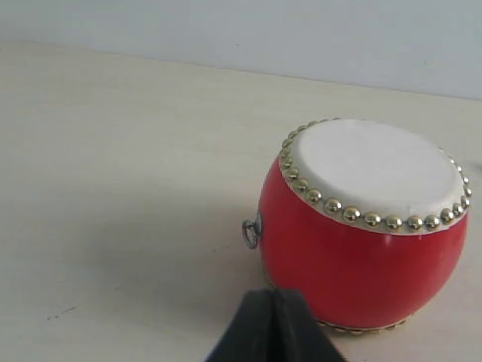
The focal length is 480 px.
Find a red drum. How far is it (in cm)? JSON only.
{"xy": [358, 228], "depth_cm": 26.9}
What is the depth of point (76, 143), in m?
0.467
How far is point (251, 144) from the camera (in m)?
0.511
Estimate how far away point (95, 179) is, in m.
0.427
